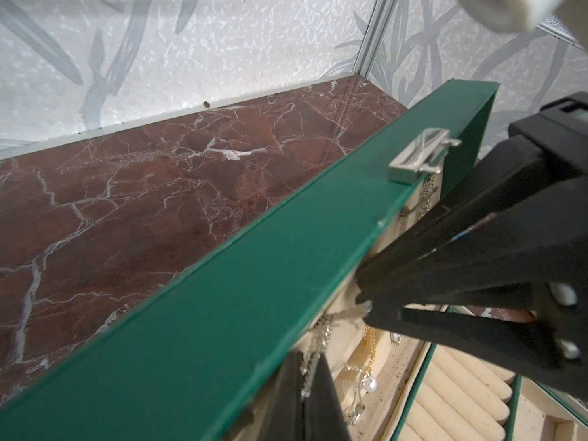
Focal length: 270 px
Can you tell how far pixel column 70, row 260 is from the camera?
Somewhere near 25.2 cm.
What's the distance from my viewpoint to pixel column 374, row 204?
Maybe 7.2 cm.
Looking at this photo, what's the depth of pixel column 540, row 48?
I'd estimate 46.3 cm.
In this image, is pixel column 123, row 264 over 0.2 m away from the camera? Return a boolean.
True
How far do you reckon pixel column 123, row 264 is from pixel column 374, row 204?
Estimated: 26.3 cm.
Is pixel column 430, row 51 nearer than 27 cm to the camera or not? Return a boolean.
False
